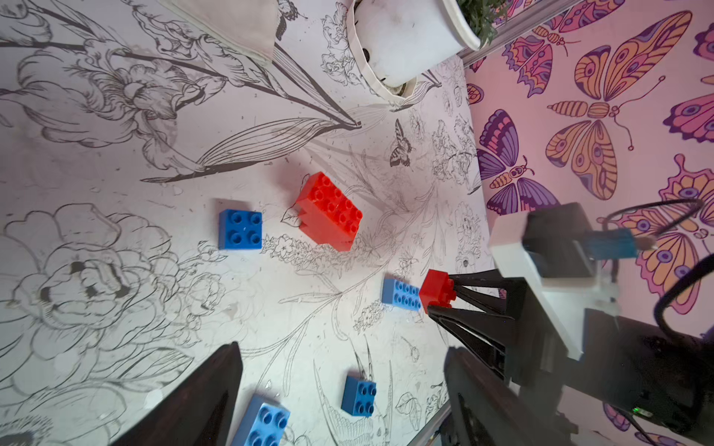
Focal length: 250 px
Suppose something hits the long blue brick near [399, 294] on the side opposite the small blue square brick near [239, 230]. Does the long blue brick near [399, 294] move right or left in the image?
A. right
B. left
Answer: B
To guide a person at the camera from the long blue brick near [399, 294] to the small blue square brick near [239, 230], do I say go right or left?
A. right
B. left
Answer: B
